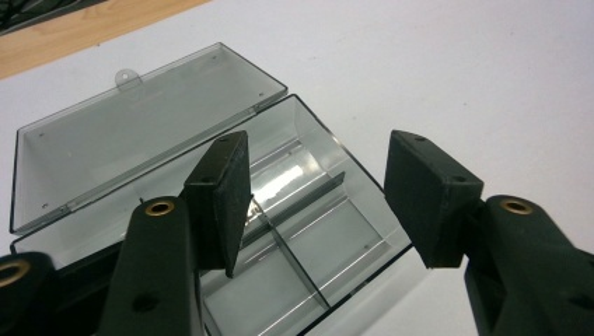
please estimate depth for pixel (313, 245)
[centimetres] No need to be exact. Close to 20 centimetres.
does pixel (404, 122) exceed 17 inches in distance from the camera nope
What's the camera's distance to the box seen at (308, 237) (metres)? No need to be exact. The box seen at (308, 237) sits about 0.21 metres away.
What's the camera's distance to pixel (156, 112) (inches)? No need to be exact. Looks like 10 inches.
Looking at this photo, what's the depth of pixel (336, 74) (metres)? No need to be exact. Its depth is about 0.29 metres.
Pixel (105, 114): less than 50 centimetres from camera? yep
